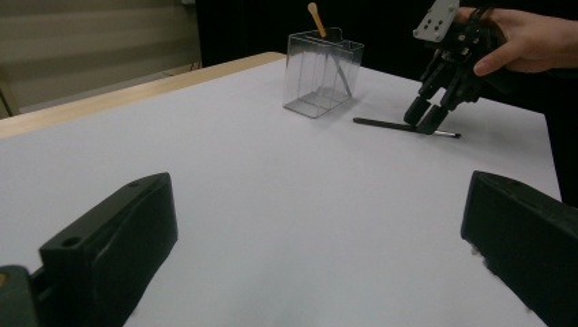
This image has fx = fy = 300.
What is the direct line distance between the surface at 251,40 and the surface at 111,183?

51.4 inches

How far is the surface at 60,25 away from the surface at 465,135?

59.2 inches

please estimate depth for the surface at 60,25

46.9 inches

At what distance from the camera does the surface at 111,183 appear?

10.4 inches

Is the surface at 465,135 further away from the camera than the surface at 97,59? Reply YES or NO.

NO

Tell me which of the surface at 256,158 and the surface at 445,263 is more distant from the lens.

the surface at 256,158

Say whether the surface at 251,40 is located less than 26 inches from the camera that shot this. Reply YES or NO.

NO

